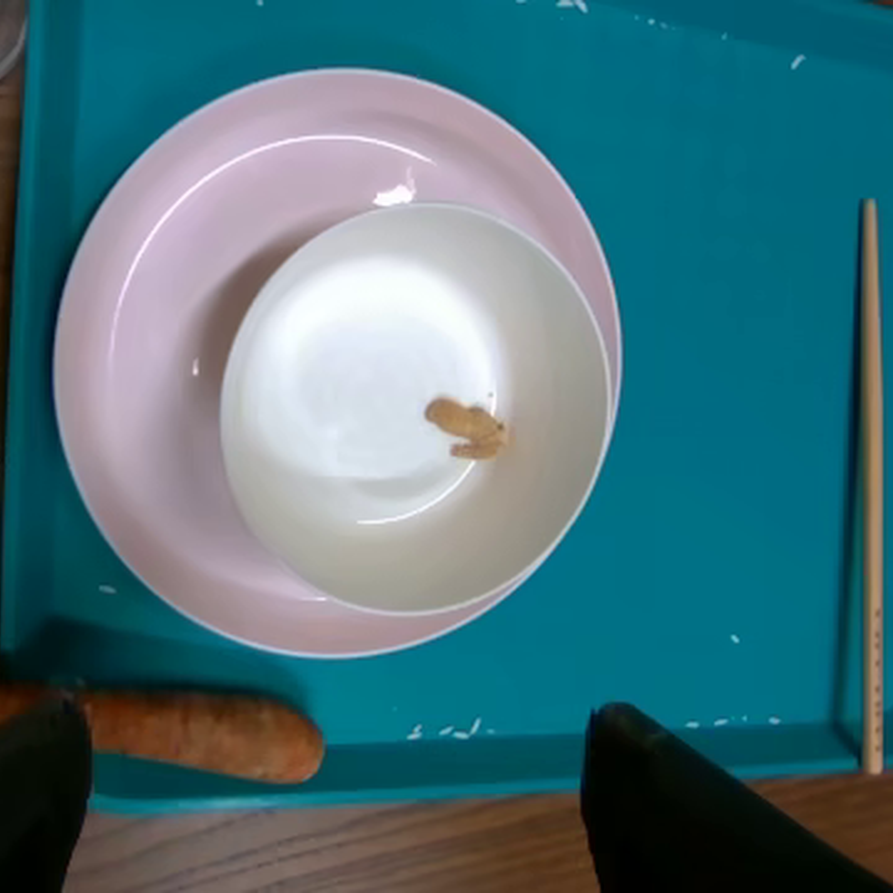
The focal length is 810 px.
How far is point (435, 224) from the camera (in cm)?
23.9
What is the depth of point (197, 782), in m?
0.272
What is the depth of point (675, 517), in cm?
32.0
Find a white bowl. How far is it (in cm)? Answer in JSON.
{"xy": [422, 308], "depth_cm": 27.1}
